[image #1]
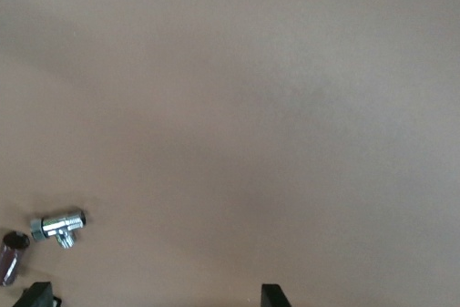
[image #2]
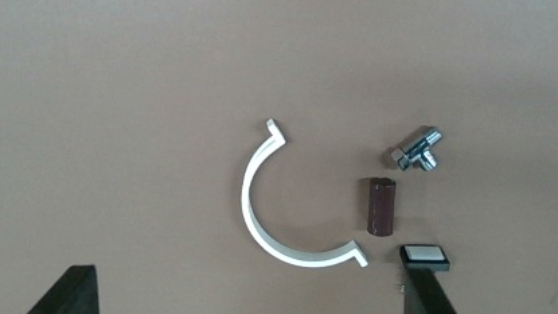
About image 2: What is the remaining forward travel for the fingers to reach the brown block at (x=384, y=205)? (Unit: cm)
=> 41.0 centimetres
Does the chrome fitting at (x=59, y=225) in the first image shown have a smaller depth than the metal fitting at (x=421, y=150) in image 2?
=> yes
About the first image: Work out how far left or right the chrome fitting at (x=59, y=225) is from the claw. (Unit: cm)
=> left: 12.1 centimetres
